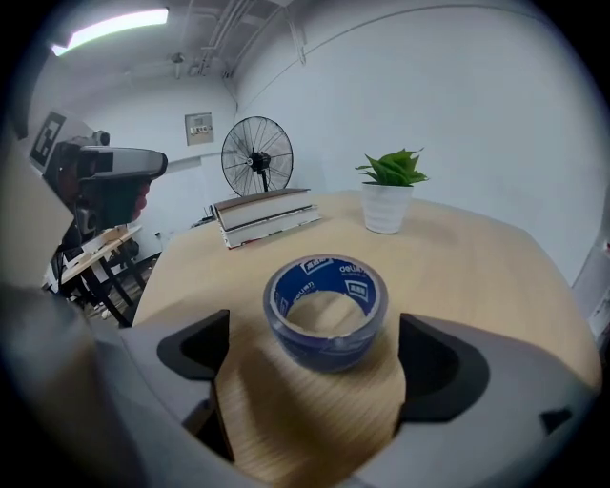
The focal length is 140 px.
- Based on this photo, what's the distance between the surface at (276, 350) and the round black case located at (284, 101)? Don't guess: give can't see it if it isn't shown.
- can't see it
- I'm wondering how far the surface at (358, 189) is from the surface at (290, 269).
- ~1.089 m
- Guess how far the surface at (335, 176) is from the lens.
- ~1.130 m
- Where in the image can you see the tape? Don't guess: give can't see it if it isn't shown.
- (328, 310)
